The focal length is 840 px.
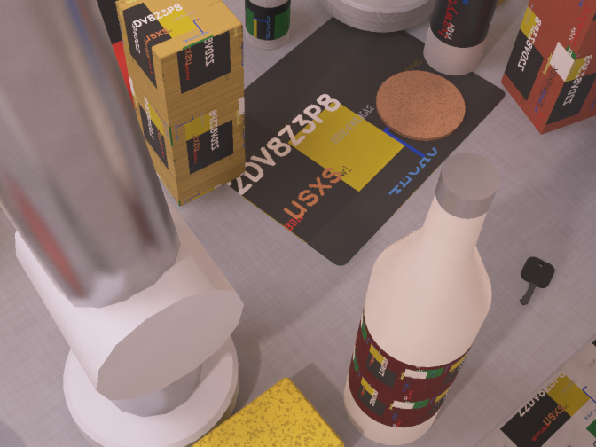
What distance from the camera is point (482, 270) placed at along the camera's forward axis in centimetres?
49.3

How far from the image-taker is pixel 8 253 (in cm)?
73.4

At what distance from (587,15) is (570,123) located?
0.510 ft

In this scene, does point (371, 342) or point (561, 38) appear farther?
point (561, 38)

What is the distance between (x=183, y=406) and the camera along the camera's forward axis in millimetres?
627

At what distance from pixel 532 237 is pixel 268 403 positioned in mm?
302

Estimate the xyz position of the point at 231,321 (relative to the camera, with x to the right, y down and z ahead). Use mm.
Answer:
(-42, 62, 530)

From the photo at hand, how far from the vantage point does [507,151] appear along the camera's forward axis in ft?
2.69

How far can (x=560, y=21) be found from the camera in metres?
0.75

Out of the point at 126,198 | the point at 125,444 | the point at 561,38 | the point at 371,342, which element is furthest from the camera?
the point at 561,38

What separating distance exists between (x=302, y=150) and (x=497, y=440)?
28.15 inches

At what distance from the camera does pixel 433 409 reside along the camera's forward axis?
0.61 meters

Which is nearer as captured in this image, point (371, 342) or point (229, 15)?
point (371, 342)

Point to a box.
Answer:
(187,90)

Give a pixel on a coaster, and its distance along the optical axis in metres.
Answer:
[420,105], 0.841 metres

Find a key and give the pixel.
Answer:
(536,276)

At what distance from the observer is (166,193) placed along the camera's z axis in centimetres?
77.6

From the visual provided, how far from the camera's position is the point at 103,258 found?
1.395 feet

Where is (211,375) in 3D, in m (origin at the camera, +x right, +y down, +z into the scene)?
(-0.066, 0.116, 0.642)

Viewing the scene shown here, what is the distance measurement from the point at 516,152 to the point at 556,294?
0.16 metres
